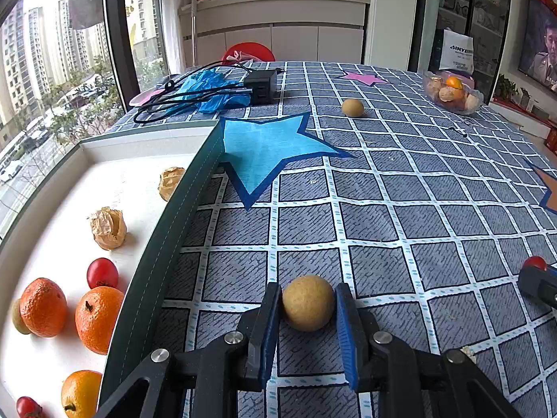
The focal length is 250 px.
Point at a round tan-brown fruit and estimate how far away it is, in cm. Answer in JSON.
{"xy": [308, 303], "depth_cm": 10.4}
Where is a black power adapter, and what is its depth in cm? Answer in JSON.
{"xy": [261, 86], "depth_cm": 28.6}
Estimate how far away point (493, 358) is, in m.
0.097
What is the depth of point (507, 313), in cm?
11.5
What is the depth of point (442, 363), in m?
0.062
